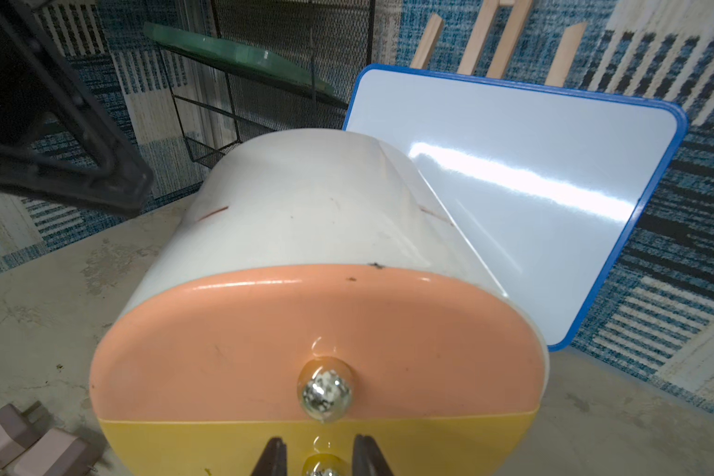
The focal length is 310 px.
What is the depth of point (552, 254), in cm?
29.7
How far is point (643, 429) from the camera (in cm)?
33.8
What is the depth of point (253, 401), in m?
0.132
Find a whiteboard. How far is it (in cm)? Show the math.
Position in the image: (542, 164)
Opposite edges: (355, 86), (627, 235)
Apparent size = √((627 - 355)² + (235 - 86)²) = 310 px
Real size ≈ 30.6 cm
Distance from the camera = focal length · real size / apparent size = 310 · 30.6 / 310 = 30.6 cm
